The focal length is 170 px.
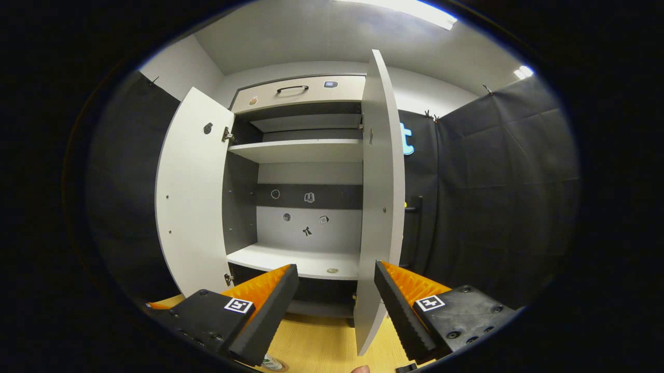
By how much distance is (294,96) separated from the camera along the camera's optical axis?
47.2cm

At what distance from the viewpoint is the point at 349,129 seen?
73.8cm

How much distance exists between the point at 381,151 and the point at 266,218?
0.691 metres

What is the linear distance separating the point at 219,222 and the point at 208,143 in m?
0.289

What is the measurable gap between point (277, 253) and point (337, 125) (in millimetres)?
672

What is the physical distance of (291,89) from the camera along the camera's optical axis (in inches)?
18.76

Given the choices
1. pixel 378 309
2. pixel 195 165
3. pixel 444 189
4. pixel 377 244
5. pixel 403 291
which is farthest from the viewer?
pixel 444 189

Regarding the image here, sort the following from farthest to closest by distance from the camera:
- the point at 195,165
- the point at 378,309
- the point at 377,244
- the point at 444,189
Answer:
the point at 444,189, the point at 195,165, the point at 377,244, the point at 378,309

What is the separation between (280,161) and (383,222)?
61.9cm

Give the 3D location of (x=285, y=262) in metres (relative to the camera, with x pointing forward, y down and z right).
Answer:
(0.524, 0.289, -0.168)

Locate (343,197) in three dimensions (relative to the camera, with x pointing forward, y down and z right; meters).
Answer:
(0.747, 0.034, 0.045)

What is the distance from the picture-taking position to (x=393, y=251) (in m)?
0.185

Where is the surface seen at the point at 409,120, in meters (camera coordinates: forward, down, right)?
(1.091, -0.611, 0.587)

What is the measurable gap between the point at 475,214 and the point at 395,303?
96.2cm

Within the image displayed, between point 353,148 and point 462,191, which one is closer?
point 353,148

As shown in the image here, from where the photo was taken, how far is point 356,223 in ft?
2.410

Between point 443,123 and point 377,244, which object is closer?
point 377,244

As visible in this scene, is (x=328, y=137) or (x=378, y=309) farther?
(x=328, y=137)

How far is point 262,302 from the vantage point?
74mm

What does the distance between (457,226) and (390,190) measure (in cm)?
94.7

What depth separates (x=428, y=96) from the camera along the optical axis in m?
1.167

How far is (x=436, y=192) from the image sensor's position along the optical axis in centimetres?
102.1

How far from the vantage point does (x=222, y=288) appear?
1.258 feet
